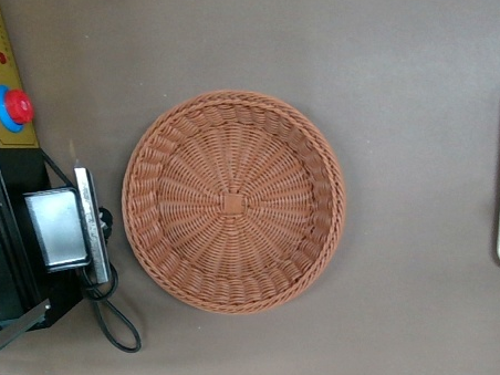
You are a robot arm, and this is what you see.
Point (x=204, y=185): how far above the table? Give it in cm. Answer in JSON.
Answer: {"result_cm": 1.8}
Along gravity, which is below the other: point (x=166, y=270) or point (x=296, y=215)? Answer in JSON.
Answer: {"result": "point (x=296, y=215)"}
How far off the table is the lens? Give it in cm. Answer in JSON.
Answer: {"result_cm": 61.0}
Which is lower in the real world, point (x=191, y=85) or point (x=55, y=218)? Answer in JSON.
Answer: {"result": "point (x=191, y=85)"}
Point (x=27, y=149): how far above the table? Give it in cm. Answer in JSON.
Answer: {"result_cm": 4.4}
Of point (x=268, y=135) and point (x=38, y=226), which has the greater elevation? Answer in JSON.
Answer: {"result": "point (x=38, y=226)"}
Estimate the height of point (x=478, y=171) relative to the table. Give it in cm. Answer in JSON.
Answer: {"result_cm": 0.0}
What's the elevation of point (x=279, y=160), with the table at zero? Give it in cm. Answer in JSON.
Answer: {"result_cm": 1.8}
